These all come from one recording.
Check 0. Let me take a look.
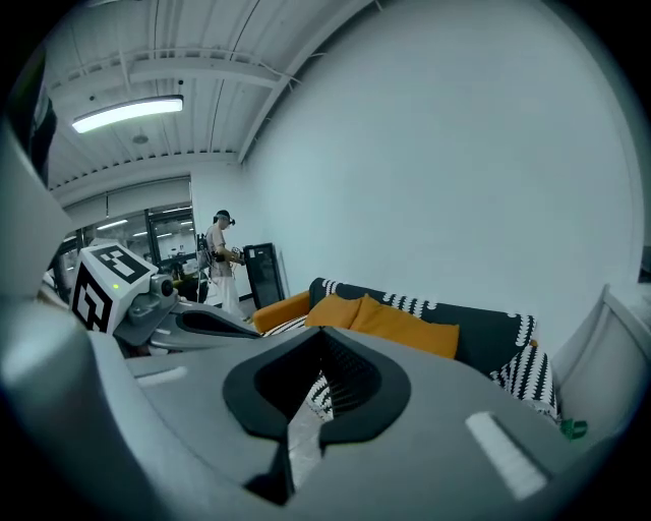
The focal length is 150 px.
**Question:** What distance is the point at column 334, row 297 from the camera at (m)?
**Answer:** 1.00 m

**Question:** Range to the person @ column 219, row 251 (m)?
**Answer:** 1.42 m

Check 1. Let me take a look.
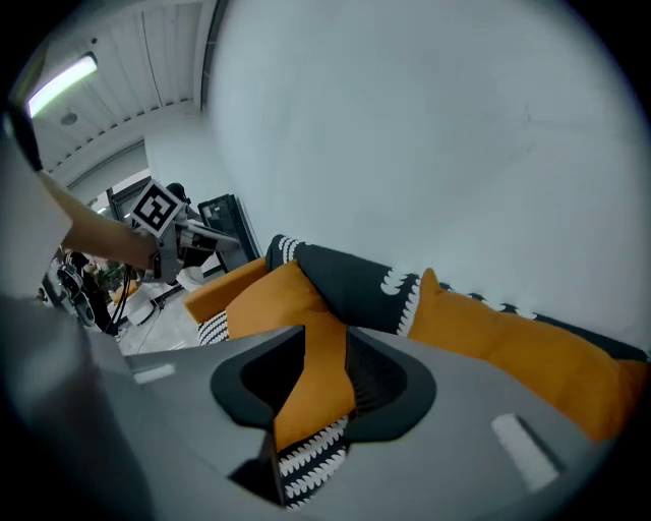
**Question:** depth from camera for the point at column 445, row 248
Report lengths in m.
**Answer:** 0.25 m

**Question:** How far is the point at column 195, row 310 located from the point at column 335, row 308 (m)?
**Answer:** 0.77 m

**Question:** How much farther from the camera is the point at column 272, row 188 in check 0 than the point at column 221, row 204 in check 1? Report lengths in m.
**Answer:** 0.51 m

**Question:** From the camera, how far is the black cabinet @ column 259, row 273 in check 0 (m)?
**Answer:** 1.99 m

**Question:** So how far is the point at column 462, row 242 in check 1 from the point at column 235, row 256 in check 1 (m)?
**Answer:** 1.80 m

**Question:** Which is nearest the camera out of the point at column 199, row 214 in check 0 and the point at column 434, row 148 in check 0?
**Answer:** the point at column 434, row 148 in check 0

